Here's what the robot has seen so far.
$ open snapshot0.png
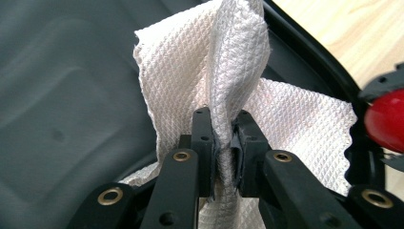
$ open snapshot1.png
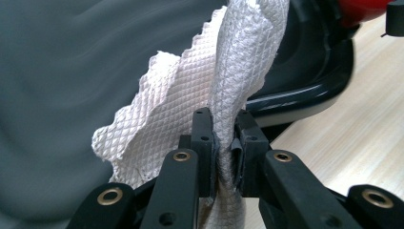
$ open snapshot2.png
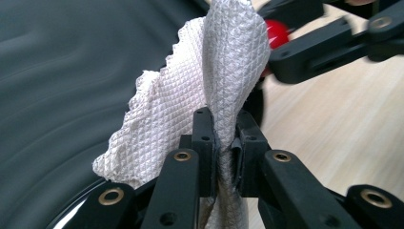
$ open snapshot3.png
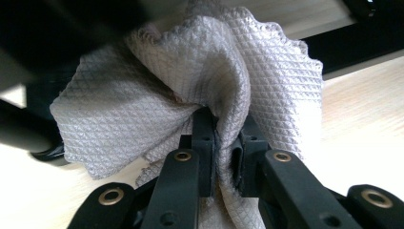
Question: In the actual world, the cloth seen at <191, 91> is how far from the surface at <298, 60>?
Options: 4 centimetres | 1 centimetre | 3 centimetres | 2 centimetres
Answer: 4 centimetres

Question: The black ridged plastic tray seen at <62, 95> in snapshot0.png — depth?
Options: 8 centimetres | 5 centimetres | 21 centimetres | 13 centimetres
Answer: 21 centimetres

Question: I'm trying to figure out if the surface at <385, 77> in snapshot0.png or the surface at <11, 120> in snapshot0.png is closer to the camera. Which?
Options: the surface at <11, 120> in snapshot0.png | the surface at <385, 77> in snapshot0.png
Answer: the surface at <385, 77> in snapshot0.png

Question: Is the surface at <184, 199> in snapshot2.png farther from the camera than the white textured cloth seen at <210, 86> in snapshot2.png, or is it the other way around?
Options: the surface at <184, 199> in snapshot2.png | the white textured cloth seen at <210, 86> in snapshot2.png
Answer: the white textured cloth seen at <210, 86> in snapshot2.png

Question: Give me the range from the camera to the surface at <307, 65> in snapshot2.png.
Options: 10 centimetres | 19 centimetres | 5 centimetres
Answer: 10 centimetres

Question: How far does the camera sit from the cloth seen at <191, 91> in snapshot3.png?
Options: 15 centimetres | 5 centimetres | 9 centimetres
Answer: 9 centimetres

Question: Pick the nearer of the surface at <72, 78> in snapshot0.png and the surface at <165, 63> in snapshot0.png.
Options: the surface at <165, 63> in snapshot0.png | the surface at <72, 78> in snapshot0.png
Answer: the surface at <165, 63> in snapshot0.png

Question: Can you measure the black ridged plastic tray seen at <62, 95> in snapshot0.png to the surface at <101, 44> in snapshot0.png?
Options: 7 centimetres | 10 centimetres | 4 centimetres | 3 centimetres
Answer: 7 centimetres

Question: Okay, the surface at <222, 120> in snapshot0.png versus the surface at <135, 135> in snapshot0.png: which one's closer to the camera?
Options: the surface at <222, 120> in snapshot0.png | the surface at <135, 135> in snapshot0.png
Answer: the surface at <222, 120> in snapshot0.png

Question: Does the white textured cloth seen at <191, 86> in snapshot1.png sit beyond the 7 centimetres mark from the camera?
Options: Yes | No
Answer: Yes

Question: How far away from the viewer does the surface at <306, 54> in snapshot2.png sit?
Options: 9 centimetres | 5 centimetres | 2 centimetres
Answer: 9 centimetres

